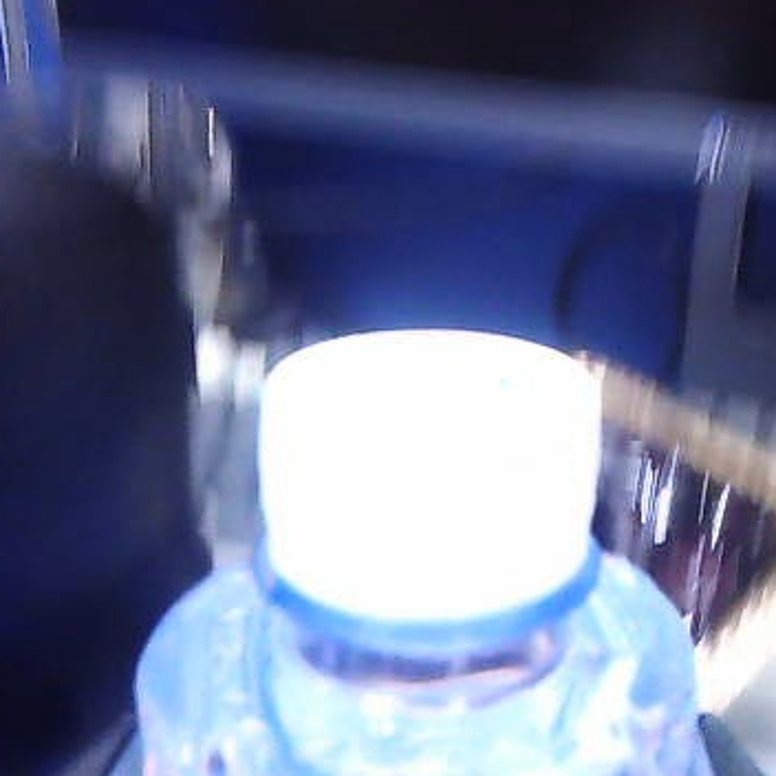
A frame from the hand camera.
displacement to the bottle seen at <428, 673>, fingertip origin, gripper axes
Answer: Should be 0.3 cm right, 1.7 cm up and 0.9 cm back.
